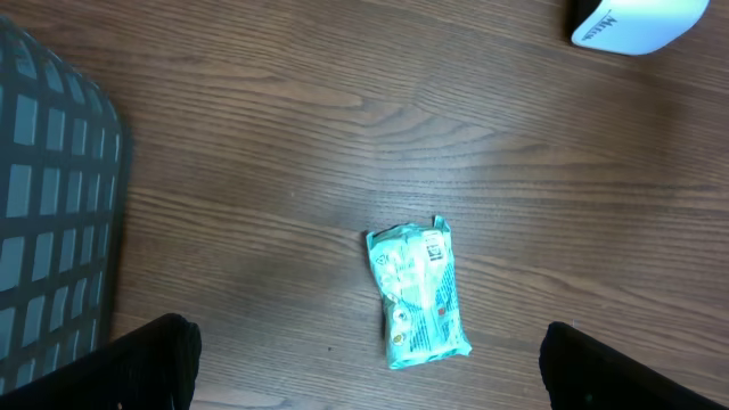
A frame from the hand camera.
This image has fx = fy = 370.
Of the two, the surface at [43, 363] and the surface at [643, 255], the one nearest the camera is the surface at [43, 363].
Seen from the camera, the surface at [468, 88] lies at a depth of 35.0 centimeters.
Measured from the camera, the surface at [471, 334] is 35.1 centimeters away.
Measured from the camera, the surface at [113, 317] is 32.1 centimeters away.
The distance from the camera to the surface at [371, 320] is 34.2 centimeters.
The camera is separated from the surface at [445, 198] by 34.8 centimeters.
The surface at [371, 320] lies at a distance from the surface at [471, 334] of about 9.6 centimeters.
